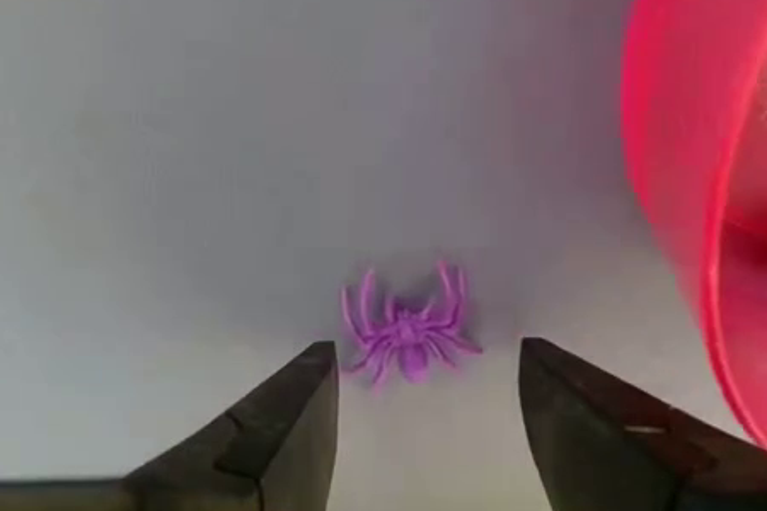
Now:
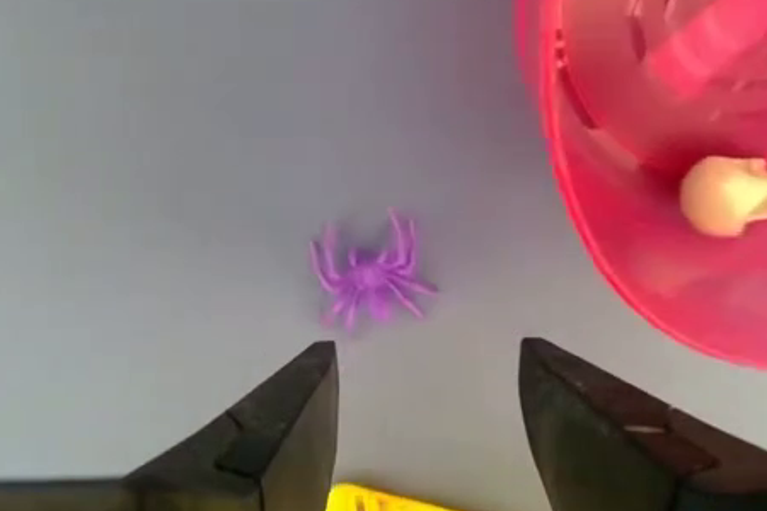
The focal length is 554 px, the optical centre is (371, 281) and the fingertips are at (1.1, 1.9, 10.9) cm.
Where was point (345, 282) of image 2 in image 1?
[378, 336]
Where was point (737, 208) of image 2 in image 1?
out of view
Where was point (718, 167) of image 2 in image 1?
out of view
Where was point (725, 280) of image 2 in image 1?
out of view
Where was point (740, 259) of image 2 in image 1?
out of view
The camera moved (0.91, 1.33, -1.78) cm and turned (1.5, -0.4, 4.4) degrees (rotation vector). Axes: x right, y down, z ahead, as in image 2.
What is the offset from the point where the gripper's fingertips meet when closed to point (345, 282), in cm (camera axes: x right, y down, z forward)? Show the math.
Match in image 1: (378, 336)
Lens distortion: small
Corrected for the turn = (378, 336) rotated by (-1.5, 0.4, -4.4) degrees = (387, 350)
Disparity in y = 350 - 282 = 68 px
Pixels from centre = 350 - 281 = 69 px
Depth = (focal length * move down - pixels from centre * move ahead) / disparity = (554 * 1.33 - 69 * (-1.78)) / 68 = (736.82 - (-122.82)) / 68 = 859.64 / 68 = 12.6 cm
Right of the camera = (x - centre x) * depth / focal length = (345 - 371) * 12.6 / 554 = -0.6 cm
Down from the camera = (y - centre y) * depth / focal length = (282 - 281) * 12.6 / 554 = 0.0 cm
Offset = (right, down, depth) - fingertips = (-0.6, 0.0, 12.6) - (1.1, 1.9, 10.9) = (-1.7, -1.9, 1.7) cm
Between the fingers? no
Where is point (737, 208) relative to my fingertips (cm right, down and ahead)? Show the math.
Match in image 1: out of view, so can't triangulate
Estimated depth ~ 11.3 cm
Right of the camera = (x - centre x) * depth / focal length = (737 - 371) * 11.3 / 554 = 7.5 cm
Down from the camera = (y - centre y) * depth / focal length = (208 - 281) * 11.3 / 554 = -1.5 cm
Offset = (right, down, depth) - fingertips = (7.5, -1.5, 11.3) - (1.1, 1.9, 10.9) = (6.4, -3.4, 0.4) cm
Between the fingers? no
